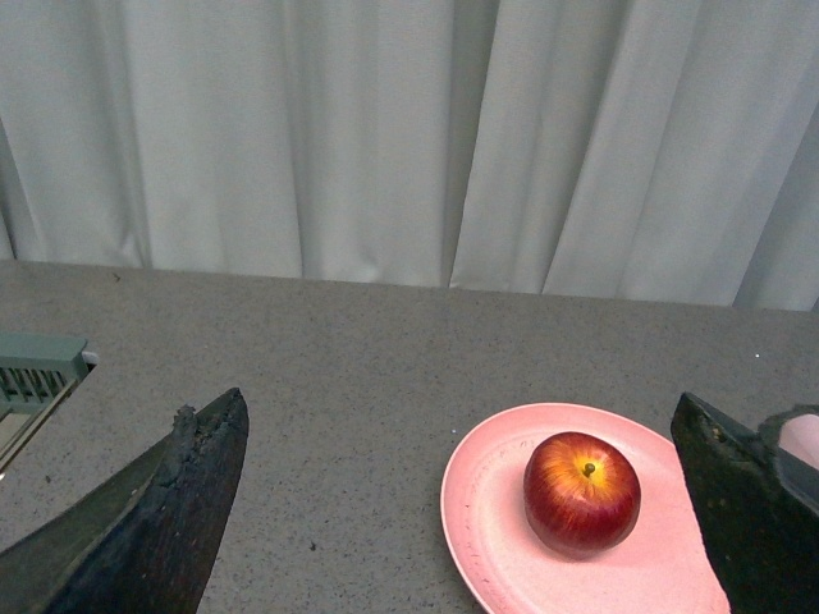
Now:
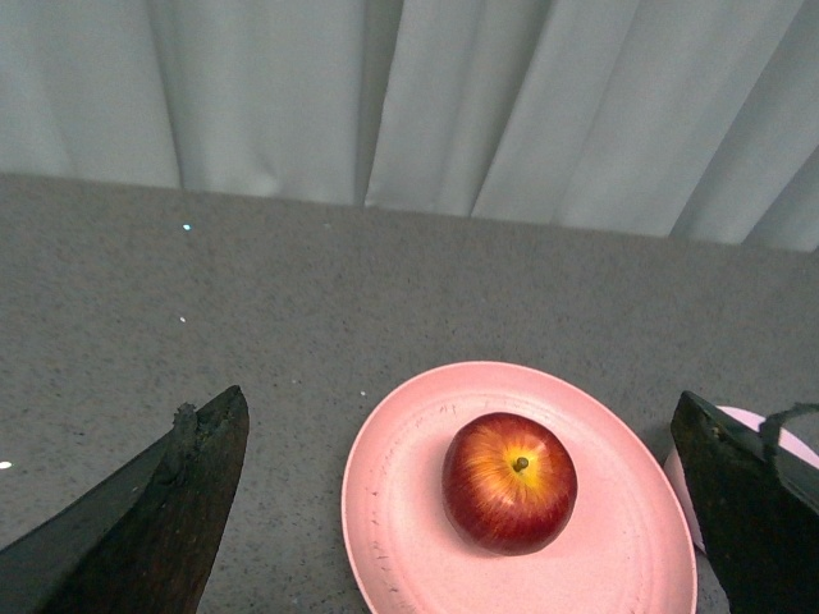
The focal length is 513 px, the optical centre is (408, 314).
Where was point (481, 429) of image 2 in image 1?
[554, 441]
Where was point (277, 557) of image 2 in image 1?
[388, 550]
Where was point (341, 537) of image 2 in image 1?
[440, 538]
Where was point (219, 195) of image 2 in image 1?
[332, 282]
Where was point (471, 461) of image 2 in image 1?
[546, 465]
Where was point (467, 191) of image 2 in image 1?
[538, 271]
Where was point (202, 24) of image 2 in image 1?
[328, 156]
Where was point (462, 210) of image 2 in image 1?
[534, 288]
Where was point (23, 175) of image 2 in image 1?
[189, 272]
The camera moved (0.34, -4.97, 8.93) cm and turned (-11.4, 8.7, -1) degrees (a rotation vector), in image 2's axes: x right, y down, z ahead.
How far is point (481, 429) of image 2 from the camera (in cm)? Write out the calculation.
Match in image 1: (554, 441)
Lens distortion: small
Without the rotation = (554, 441) rotated by (11.4, -8.7, 1) degrees = (468, 336)
Shift in y = 336 - 429 = -93 px
Pixels from centre = 336 - 314 = 22 px
Depth = (focal length * move down - pixels from centre * move ahead) / shift = (513 * (-4.97) - 22 * 8.93) / (-93) = (-2549.61 - 196.46) / (-93) = -2746.07 / (-93) = 29.5 cm
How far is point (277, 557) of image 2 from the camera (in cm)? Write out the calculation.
Match in image 1: (388, 550)
Lens distortion: small
Without the rotation = (388, 550) rotated by (11.4, -8.7, 1) degrees = (310, 437)
Shift in y = 437 - 557 = -120 px
Pixels from centre = 437 - 314 = 123 px
Depth = (focal length * move down - pixels from centre * move ahead) / shift = (513 * (-4.97) - 123 * 8.93) / (-120) = (-2549.61 - 1098.39) / (-120) = -3648 / (-120) = 30.4 cm
